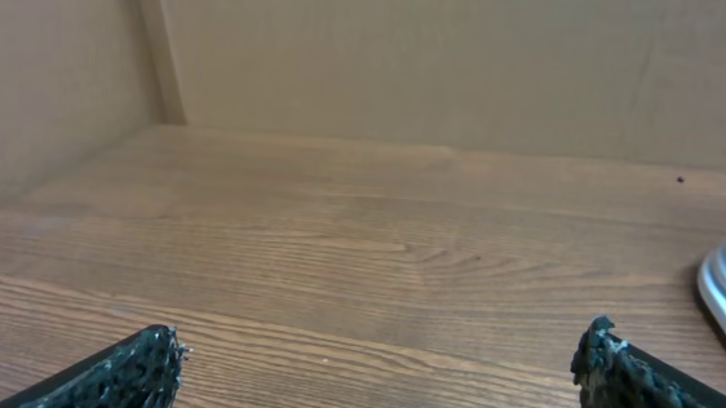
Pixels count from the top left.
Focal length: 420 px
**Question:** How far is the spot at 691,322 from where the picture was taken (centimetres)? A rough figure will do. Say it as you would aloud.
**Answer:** thirty-one centimetres

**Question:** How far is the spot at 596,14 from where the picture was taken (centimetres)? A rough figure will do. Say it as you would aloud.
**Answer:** forty-nine centimetres

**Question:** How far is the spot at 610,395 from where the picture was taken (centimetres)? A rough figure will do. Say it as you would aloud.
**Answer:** eight centimetres

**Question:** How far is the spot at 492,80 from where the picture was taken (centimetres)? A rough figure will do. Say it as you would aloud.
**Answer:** fifty-six centimetres

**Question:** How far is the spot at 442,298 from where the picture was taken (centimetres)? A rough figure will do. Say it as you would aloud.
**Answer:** thirty-five centimetres

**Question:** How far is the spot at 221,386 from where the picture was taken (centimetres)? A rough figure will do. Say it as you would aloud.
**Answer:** twenty-nine centimetres

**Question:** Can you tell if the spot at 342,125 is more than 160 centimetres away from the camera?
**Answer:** no

